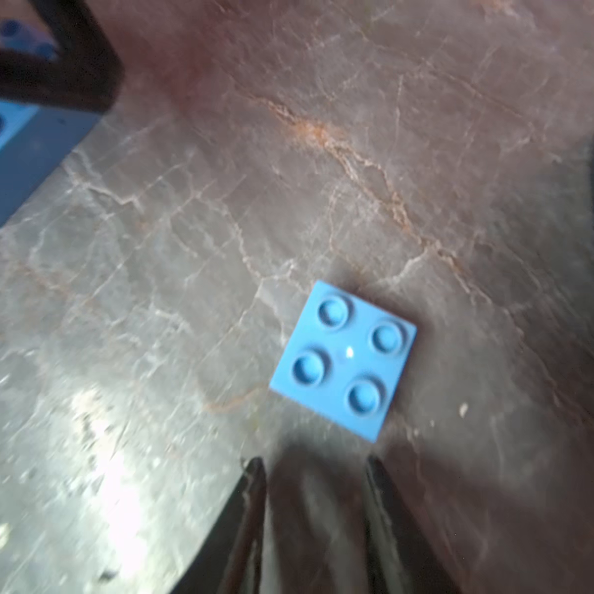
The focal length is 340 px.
1. side-to-side offset of the blue brick at (338, 372) from fingertips
right 0.4 inches
2. In its own camera frame, must the tool tip rise or drop to point straight at the blue brick at (338, 372)?
up
3. how far till the fingertips are even with the blue brick at (338, 372)
0.4 inches
